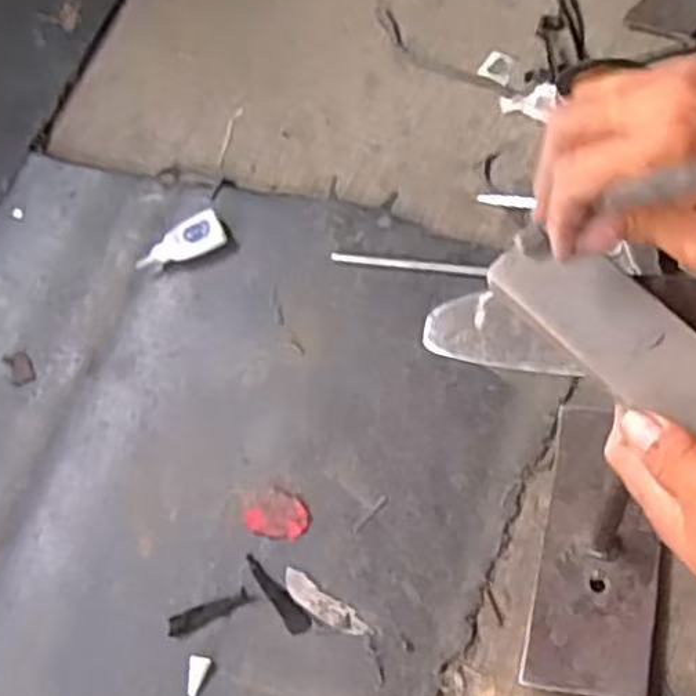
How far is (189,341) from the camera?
85.1 centimetres

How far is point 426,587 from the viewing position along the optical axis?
27.62 inches

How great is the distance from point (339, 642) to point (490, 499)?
0.576 feet

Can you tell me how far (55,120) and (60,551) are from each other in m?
0.459

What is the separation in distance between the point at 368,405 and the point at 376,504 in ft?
0.308

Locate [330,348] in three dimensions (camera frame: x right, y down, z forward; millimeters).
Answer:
(-12, 4, 817)

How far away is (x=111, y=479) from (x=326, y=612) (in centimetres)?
23.6

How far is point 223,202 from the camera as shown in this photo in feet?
2.993

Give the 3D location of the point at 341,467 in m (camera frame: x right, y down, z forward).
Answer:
(-0.003, 0.108, 0.767)

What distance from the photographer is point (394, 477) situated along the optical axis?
2.474 feet

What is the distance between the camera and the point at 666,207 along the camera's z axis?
33.9 centimetres

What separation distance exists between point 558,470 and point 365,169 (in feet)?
1.237

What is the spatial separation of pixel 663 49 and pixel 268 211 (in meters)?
0.431

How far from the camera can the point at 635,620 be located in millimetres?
646

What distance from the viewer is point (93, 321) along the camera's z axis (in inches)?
34.98

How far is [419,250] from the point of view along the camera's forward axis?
0.847 m

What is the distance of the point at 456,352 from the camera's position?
42.9 cm

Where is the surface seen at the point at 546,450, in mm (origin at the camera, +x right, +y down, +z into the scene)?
(174, 90, 736)
